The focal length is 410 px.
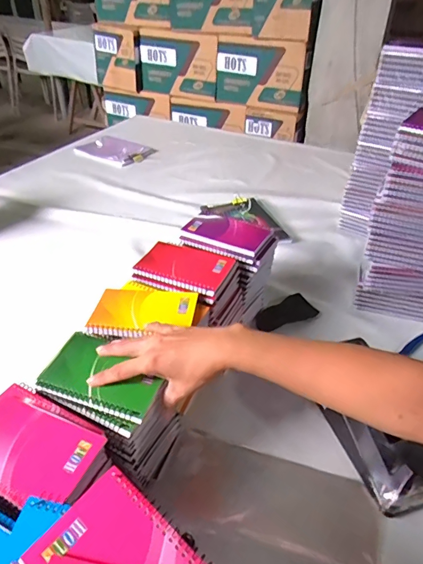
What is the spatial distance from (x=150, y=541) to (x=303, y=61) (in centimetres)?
177.4

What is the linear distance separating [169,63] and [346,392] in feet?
6.341

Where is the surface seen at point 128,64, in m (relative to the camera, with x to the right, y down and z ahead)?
(-0.392, -1.020, 1.940)

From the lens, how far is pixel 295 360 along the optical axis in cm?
38.1

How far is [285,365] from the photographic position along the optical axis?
0.384 metres

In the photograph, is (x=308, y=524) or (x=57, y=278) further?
(x=57, y=278)

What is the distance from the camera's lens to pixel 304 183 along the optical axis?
4.192 ft

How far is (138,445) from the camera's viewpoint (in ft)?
1.511

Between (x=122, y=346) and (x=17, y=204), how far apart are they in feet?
2.485

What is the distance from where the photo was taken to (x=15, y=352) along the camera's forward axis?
0.687 meters

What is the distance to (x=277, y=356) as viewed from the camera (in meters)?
0.386

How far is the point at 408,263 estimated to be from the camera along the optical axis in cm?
68.0

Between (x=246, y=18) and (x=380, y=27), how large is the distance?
535 mm

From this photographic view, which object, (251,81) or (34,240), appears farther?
(251,81)

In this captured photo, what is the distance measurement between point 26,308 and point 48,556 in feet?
1.854

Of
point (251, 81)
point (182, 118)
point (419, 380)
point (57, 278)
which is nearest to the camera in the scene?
point (419, 380)

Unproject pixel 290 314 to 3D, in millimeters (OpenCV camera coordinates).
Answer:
(141, 59, 741)

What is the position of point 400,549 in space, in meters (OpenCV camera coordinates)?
(0.210, 0.297, 0.457)

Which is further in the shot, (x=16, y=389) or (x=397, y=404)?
(x=16, y=389)

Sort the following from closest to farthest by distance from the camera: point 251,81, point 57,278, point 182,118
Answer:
point 57,278
point 251,81
point 182,118

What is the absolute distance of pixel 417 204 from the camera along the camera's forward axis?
0.616 m

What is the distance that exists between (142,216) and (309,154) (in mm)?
562

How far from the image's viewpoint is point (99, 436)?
16.14 inches
